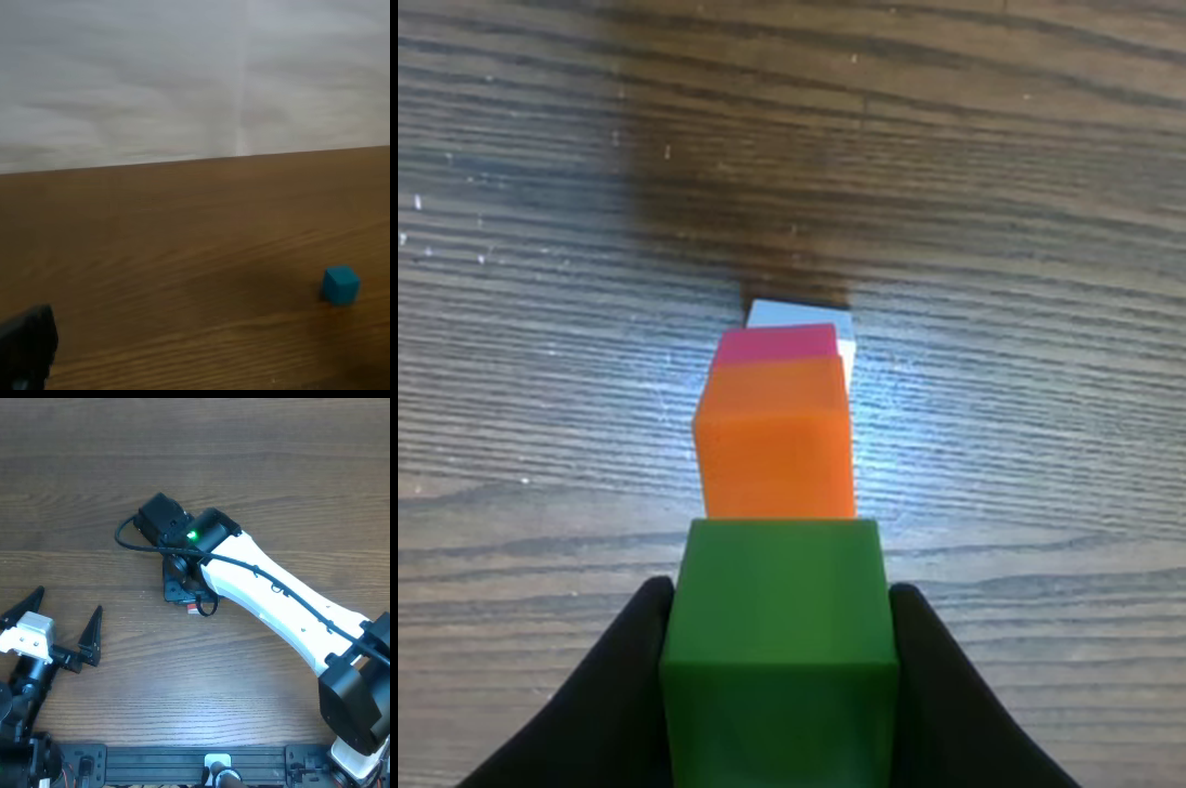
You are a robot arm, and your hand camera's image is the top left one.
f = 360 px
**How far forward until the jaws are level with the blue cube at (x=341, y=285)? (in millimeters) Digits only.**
211

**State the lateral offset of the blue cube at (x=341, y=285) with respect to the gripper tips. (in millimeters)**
right: 103

